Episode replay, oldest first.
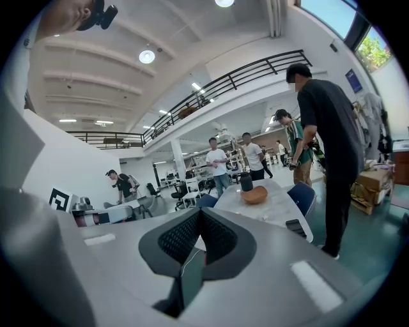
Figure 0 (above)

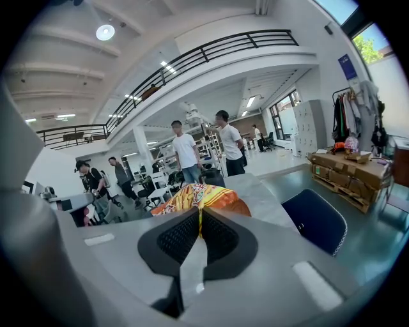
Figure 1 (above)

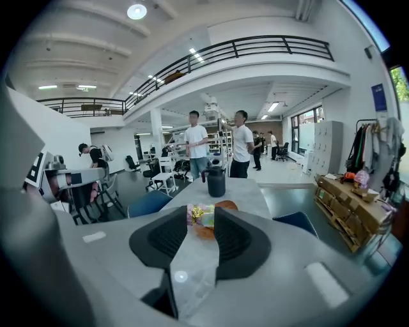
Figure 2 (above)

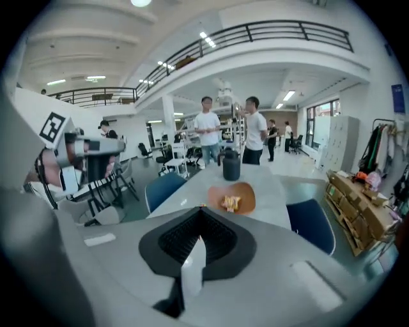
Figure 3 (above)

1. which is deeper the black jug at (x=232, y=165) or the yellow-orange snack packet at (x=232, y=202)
black jug
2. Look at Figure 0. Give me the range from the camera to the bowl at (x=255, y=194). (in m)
0.81
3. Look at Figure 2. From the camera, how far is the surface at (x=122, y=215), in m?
1.35
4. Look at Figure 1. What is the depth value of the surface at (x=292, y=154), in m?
3.16
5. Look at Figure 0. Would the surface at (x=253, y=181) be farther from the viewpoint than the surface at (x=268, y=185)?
Yes.
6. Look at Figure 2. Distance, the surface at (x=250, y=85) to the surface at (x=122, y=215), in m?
4.24
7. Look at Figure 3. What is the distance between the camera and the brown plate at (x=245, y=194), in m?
0.49
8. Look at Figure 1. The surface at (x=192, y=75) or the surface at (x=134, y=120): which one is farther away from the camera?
surface at (x=134, y=120)
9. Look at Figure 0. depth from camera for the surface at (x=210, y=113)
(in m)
2.66
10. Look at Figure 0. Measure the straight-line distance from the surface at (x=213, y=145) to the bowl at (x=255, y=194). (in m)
1.66
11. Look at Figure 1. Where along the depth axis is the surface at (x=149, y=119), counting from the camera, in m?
2.52
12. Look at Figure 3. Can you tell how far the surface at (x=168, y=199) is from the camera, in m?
0.58
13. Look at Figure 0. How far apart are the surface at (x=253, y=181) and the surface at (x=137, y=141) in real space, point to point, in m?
6.11
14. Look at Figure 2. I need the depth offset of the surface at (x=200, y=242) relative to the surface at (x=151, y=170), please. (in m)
-2.14
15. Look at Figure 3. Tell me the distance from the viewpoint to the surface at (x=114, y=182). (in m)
1.42
